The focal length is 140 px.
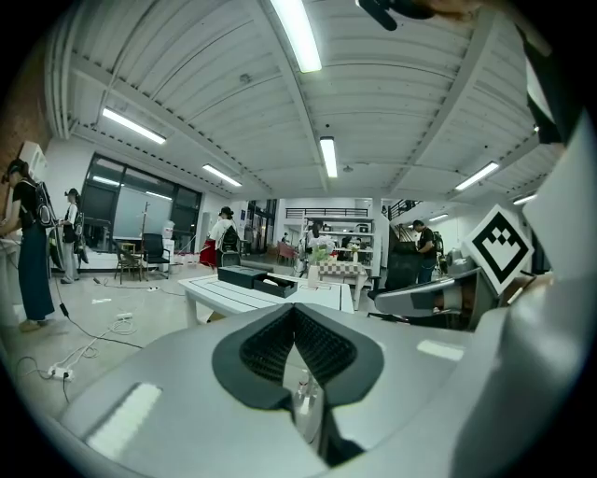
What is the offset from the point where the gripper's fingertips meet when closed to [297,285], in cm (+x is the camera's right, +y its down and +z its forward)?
(0.0, 18.8, 57.6)

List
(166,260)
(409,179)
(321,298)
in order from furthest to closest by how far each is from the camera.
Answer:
1. (409,179)
2. (166,260)
3. (321,298)

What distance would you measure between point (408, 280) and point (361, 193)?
3117 millimetres

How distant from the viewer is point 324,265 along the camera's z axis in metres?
2.363

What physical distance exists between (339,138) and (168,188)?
4619 mm

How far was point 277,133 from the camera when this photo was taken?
211.6cm

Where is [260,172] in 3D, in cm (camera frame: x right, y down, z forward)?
(-93.2, -174.5, 353.1)

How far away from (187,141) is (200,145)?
47.6 centimetres

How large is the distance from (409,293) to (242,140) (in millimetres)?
3117

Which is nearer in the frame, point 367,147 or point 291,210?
point 367,147

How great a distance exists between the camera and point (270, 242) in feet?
18.054

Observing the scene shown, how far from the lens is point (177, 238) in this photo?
3611 mm

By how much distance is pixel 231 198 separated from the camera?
16.152 feet

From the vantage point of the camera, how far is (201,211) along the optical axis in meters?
4.032

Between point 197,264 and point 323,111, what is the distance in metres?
5.018

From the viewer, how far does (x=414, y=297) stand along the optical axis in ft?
0.418

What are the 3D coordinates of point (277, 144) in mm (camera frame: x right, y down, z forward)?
(-346, -1795, 2422)

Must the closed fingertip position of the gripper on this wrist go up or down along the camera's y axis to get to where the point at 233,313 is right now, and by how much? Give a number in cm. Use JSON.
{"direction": "down", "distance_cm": 21.8}

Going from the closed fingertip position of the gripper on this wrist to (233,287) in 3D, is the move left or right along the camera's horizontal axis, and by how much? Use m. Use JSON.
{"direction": "left", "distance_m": 0.315}

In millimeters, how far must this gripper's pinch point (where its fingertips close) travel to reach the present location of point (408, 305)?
132

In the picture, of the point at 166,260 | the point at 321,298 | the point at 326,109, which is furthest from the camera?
the point at 166,260

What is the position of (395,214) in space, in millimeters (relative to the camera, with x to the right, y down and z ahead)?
(4180, -955, 5107)

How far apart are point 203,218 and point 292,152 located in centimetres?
339.3

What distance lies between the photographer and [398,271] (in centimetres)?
170.8

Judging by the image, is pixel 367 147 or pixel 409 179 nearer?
pixel 367 147

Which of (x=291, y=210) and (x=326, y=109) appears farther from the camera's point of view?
(x=291, y=210)

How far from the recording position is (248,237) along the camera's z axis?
5017 mm
